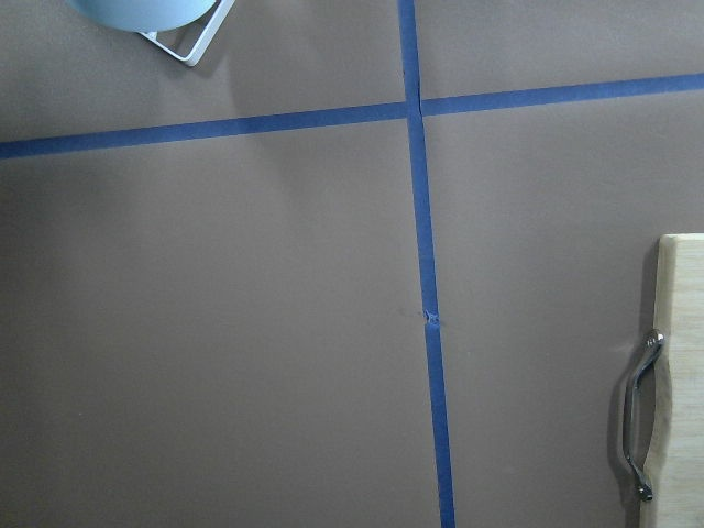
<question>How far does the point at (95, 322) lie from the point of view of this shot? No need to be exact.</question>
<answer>about 332 millimetres</answer>
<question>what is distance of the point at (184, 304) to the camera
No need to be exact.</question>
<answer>about 332 millimetres</answer>
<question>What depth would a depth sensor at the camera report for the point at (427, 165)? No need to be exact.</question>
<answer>about 323 millimetres</answer>
